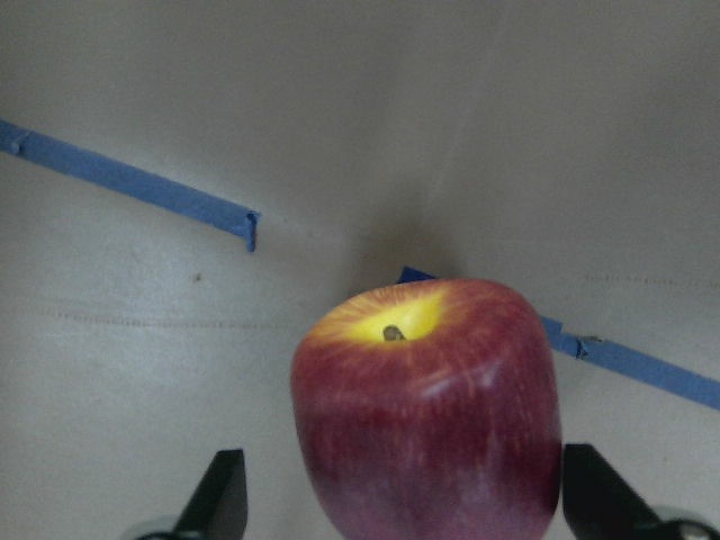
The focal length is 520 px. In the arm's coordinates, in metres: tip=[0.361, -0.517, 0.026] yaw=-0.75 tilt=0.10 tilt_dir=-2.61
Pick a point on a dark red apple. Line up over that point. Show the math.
Dark red apple: at (423, 381)
Going straight down, the gripper lands at: (397, 409)
Error right in the picture ≈ 0.005 m
Error up in the picture ≈ 0.040 m
Picture right, in the arm's axes = (cos(yaw), sin(yaw)) = (cos(-0.75), sin(-0.75)) = (0.732, -0.682)
Picture up, in the arm's axes = (-sin(yaw), cos(yaw)) = (0.682, 0.732)
Move = error right · picture right + error up · picture up = 0.005 · (0.732, -0.682) + 0.040 · (0.682, 0.732) = (0.031, 0.026) m
Goal = tip + move = (0.361, -0.517) + (0.031, 0.026) = (0.392, -0.491) m
Distance to move = √(0.031² + 0.026²) = 0.040 m
Lined up to begin with (within 0.02 m)? 0.040 ≥ 0.02, so no
